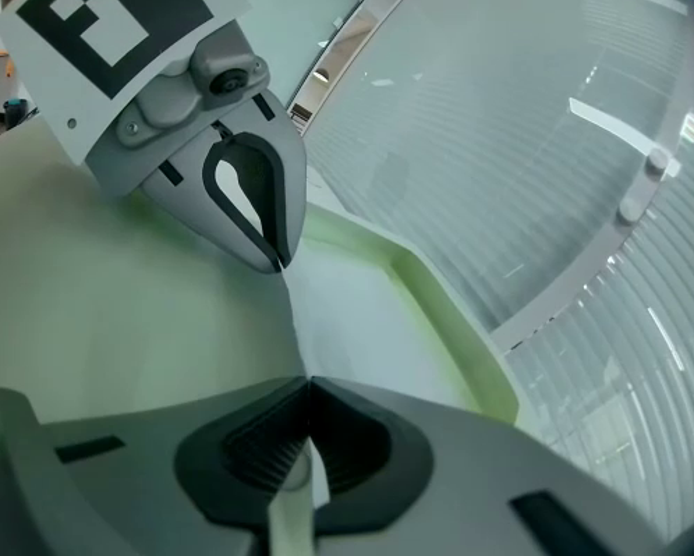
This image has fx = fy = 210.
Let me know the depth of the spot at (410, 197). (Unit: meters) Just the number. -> 0.399
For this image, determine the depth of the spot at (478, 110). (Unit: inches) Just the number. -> 11.8
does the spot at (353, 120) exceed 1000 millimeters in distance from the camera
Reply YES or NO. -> NO
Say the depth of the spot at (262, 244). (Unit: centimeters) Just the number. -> 13.6
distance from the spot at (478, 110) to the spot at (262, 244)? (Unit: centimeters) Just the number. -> 44.6
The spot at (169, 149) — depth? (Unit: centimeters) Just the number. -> 7.0
